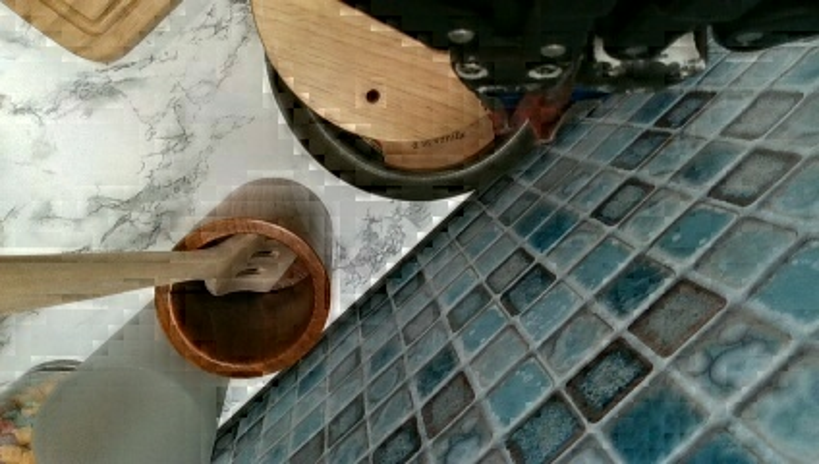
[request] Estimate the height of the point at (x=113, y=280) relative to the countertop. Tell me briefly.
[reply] The point at (x=113, y=280) is 216 millimeters above the countertop.
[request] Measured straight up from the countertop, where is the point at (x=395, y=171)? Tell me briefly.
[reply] Measured up from the countertop, the point at (x=395, y=171) is at 138 millimeters.
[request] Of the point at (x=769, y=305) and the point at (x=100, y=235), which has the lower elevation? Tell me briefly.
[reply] Of the point at (x=769, y=305) and the point at (x=100, y=235), the point at (x=100, y=235) is lower.
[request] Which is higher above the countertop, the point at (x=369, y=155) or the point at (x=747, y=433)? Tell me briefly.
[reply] The one that's higher is the point at (x=747, y=433).
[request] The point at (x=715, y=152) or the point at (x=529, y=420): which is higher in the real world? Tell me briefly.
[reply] The one that's higher is the point at (x=529, y=420).
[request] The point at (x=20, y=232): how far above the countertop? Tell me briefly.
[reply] The point at (x=20, y=232) is 0 millimeters above the countertop.
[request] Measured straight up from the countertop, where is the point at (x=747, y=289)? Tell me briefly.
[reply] The point at (x=747, y=289) is 277 millimeters above the countertop.
